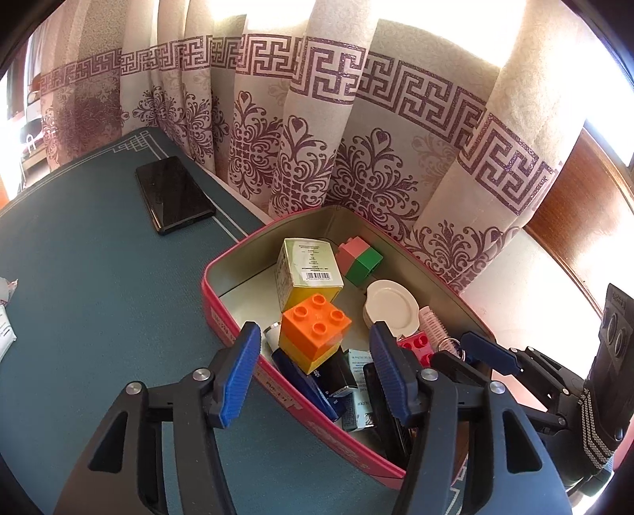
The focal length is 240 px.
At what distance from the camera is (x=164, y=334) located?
0.174m

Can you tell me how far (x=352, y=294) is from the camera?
25.8cm

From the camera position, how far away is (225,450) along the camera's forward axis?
133mm

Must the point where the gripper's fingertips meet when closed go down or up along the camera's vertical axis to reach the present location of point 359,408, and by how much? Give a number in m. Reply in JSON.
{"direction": "down", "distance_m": 0.071}

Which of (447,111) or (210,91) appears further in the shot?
(210,91)

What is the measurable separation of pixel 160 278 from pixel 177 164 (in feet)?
0.678

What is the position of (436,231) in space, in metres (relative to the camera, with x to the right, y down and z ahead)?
(0.112, -0.030, 0.200)

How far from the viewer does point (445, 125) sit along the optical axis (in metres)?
0.149

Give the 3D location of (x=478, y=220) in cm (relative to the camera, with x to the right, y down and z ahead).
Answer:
(13.4, -3.6, 16.4)

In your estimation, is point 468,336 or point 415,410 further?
point 468,336

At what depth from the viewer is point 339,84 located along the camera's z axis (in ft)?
0.452

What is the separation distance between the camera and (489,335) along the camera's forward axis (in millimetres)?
205

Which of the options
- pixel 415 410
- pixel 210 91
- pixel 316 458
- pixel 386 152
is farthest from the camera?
pixel 210 91

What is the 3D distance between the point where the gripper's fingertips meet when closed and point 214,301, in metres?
0.068

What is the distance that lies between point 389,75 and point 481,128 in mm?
91

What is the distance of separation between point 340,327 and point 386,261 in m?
0.149

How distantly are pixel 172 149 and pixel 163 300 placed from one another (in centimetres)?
30.8

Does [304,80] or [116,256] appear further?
[116,256]

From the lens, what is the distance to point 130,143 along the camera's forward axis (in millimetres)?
335

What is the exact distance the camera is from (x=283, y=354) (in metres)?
0.163

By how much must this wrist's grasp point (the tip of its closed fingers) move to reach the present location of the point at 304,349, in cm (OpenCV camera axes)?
(-0.5, 1.5, 0.8)

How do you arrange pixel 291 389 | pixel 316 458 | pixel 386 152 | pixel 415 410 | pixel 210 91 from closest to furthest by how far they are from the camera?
pixel 415 410 → pixel 291 389 → pixel 316 458 → pixel 386 152 → pixel 210 91

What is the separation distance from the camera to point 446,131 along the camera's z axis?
15.2 centimetres

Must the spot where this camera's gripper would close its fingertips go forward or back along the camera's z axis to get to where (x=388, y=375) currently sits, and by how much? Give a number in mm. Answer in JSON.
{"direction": "back", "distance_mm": 44}

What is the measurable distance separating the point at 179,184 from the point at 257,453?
1.052ft

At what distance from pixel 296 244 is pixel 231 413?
6.41 inches

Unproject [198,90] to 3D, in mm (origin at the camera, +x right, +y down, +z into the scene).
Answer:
(-153, -233, 235)
